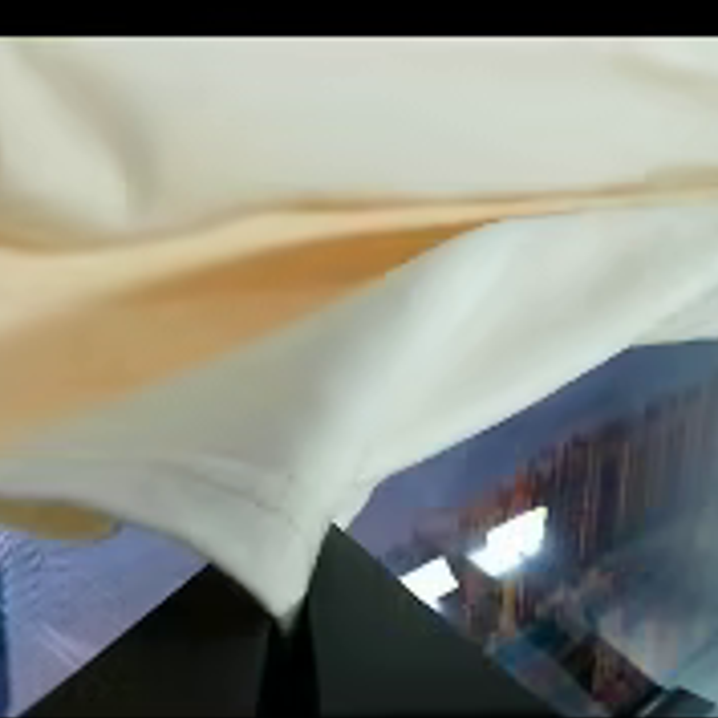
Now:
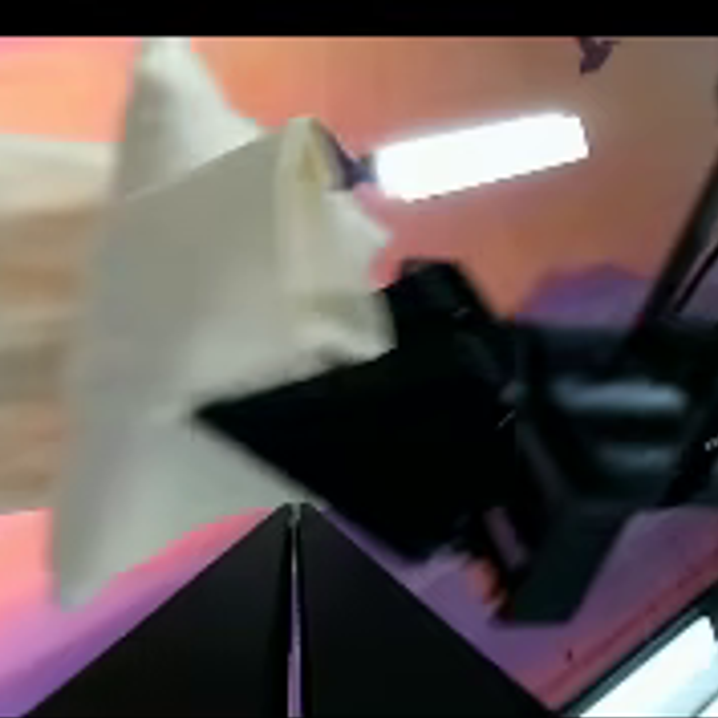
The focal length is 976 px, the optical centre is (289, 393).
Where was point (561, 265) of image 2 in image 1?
out of view
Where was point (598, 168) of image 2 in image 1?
out of view
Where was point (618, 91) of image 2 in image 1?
out of view
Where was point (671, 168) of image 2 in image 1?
out of view
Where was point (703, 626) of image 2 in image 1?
out of view
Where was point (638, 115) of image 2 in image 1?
out of view
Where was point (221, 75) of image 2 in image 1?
out of view
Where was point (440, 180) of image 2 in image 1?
out of view
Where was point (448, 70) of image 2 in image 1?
out of view
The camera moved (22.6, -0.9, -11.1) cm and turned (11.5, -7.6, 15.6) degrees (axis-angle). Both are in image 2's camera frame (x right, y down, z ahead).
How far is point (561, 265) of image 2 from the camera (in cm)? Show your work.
Same point in image 1: out of view, so can't triangulate
Depth ~ 69.9 cm
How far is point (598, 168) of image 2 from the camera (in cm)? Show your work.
Same point in image 1: out of view, so can't triangulate
Depth ~ 73.1 cm
